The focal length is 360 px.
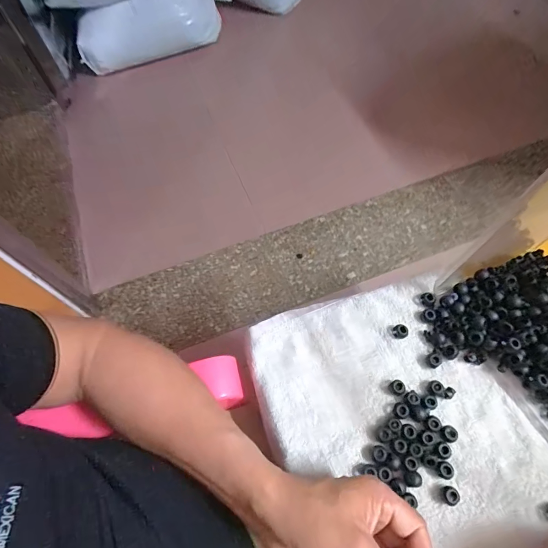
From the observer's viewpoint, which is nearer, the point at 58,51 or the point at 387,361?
the point at 387,361

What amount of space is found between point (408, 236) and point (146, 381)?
0.916 metres

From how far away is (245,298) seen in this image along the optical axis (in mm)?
998

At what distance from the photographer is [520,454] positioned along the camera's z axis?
34.6 cm

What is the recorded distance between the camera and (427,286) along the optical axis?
42.3 cm

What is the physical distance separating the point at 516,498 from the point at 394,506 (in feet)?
0.450

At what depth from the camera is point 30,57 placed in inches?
43.39

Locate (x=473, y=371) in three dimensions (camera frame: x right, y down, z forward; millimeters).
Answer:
(211, 103, 382)

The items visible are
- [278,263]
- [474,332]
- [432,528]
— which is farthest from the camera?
[278,263]

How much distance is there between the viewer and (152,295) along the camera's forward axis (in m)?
0.995

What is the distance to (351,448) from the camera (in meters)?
0.353

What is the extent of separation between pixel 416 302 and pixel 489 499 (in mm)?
198

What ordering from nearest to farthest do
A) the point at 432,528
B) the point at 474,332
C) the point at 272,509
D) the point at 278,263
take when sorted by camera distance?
1. the point at 272,509
2. the point at 432,528
3. the point at 474,332
4. the point at 278,263

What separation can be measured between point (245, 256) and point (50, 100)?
896 mm

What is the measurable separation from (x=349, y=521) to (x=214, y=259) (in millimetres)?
836

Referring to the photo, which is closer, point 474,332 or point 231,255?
point 474,332

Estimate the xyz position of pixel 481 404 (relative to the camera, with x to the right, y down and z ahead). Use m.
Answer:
(0.211, 0.133, 0.367)

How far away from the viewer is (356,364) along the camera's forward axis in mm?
388

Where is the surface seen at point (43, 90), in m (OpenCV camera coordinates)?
(-0.773, -0.614, 1.207)

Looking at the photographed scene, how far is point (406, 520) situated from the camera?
27.9 cm

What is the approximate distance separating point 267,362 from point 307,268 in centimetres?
64.6

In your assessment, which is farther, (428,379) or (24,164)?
(24,164)

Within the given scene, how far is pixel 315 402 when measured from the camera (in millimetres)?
371
